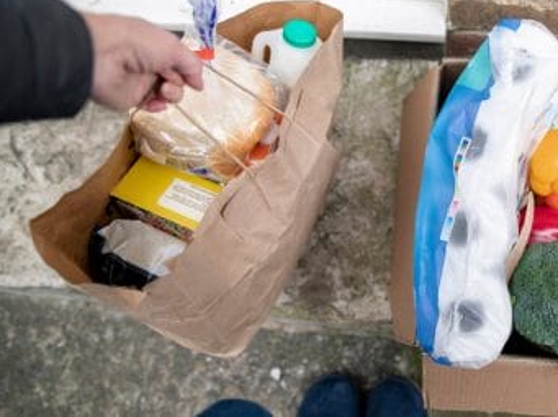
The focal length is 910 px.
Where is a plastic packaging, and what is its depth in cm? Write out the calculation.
Location: (480, 190)
Edges: (444, 363), (519, 20)
Size in the image = √((519 − 444)² + (363 − 20)²) = 351 px
Real size ≈ 38.6 cm
Depth = focal length × real size ÷ size in the image = 910 × 38.6 ÷ 351 = 100.1 cm
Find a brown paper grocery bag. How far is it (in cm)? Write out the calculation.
Location: (234, 218)
Edges: (136, 316), (339, 12)
Size in the image = √((339 − 136)² + (316 − 12)²) = 366 px
Real size ≈ 39.0 cm
Depth = focal length × real size ÷ size in the image = 910 × 39.0 ÷ 366 = 97.0 cm
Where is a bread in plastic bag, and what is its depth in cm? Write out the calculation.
Location: (218, 115)
Edges: (153, 159), (275, 79)
Size in the image = √((275 − 153)² + (159 − 79)²) = 146 px
Real size ≈ 16.2 cm
Depth = focal length × real size ÷ size in the image = 910 × 16.2 ÷ 146 = 101.0 cm
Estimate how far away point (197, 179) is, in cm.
105.2
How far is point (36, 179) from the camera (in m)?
1.292
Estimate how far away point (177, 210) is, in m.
1.031
